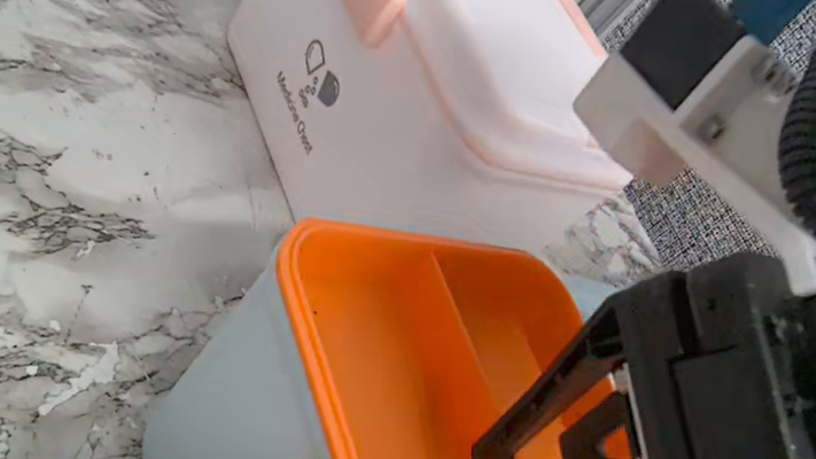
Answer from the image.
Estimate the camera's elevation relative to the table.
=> 0.285m
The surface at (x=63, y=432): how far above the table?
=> 0.000m
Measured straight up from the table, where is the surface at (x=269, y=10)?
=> 0.048m
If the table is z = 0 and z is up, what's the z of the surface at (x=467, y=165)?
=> 0.118m
